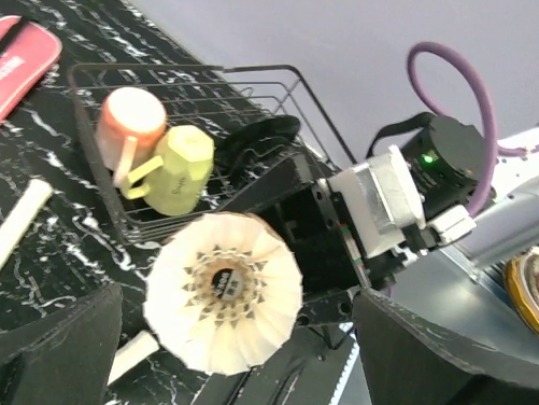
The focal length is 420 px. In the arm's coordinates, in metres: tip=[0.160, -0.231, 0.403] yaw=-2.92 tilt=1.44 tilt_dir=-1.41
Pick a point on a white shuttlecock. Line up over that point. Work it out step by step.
White shuttlecock: pixel (224, 283)
Spot straight below the gripper: (192, 336)
Gap right in the picture ≈ 0.013 m
Gap up in the picture ≈ 0.028 m
Picture right, in the arm's axes = (cos(yaw), sin(yaw)) = (cos(-2.92), sin(-2.92)) = (-0.976, -0.220)
Picture up, in the arm's axes = (-sin(yaw), cos(yaw)) = (0.220, -0.976)
Move = gap right × picture right + gap up × picture up = 0.013 × (-0.976, -0.220) + 0.028 × (0.220, -0.976) = (-0.007, -0.030) m
Target = tip + move = (0.160, -0.231) + (-0.007, -0.030) = (0.153, -0.261) m
Length of the move = √((-0.007)² + (-0.030)²) = 0.031 m
Lined up already (within 0.02 m)? 0.031 ≥ 0.02, so no
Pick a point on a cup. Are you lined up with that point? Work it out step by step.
Cup: pixel (179, 170)
Spot straight below the gripper: (192, 336)
Gap right in the picture ≈ 0.034 m (measured in the arm's xy plane; from this camera angle, the point appears left of the landing spot)
Gap up in the picture ≈ 0.292 m
Picture right, in the arm's axes = (cos(yaw), sin(yaw)) = (cos(-2.92), sin(-2.92)) = (-0.976, -0.220)
Picture up, in the arm's axes = (-sin(yaw), cos(yaw)) = (0.220, -0.976)
Move = gap right × picture right + gap up × picture up = 0.034 × (-0.976, -0.220) + 0.292 × (0.220, -0.976) = (0.031, -0.292) m
Target = tip + move = (0.160, -0.231) + (0.031, -0.292) = (0.191, -0.523) m
Length of the move = √(0.031² + (-0.292)²) = 0.294 m
Lined up (within 0.02 m)? 0.294 ≥ 0.02, so no
